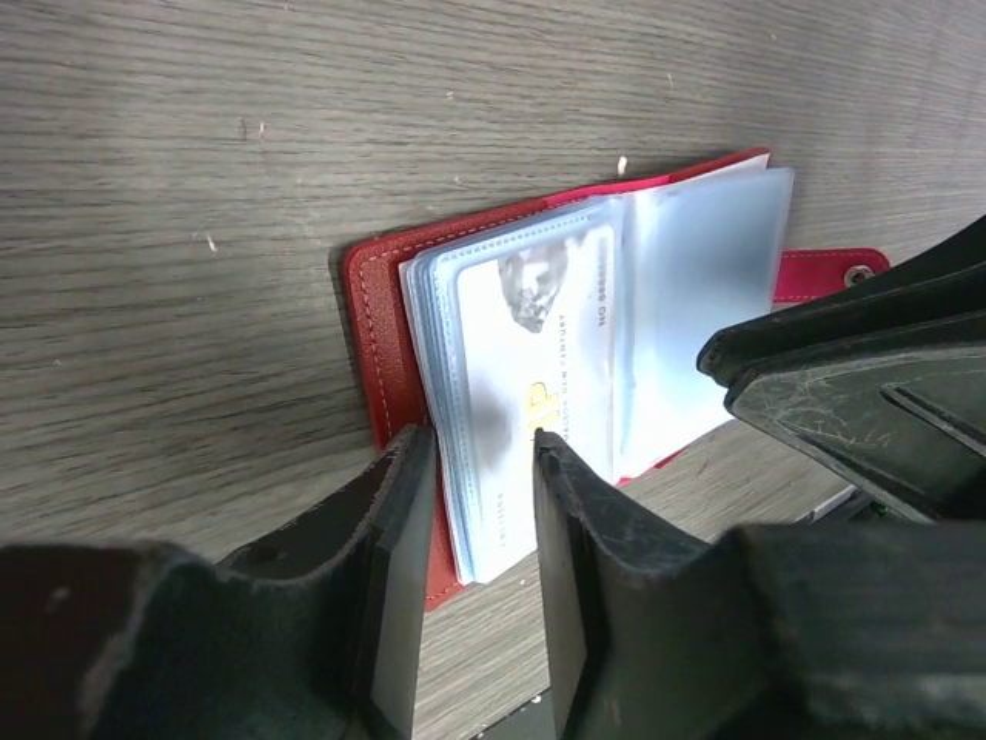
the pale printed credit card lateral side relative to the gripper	Right
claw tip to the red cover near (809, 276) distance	148 millimeters
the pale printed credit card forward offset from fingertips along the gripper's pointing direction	28 millimeters
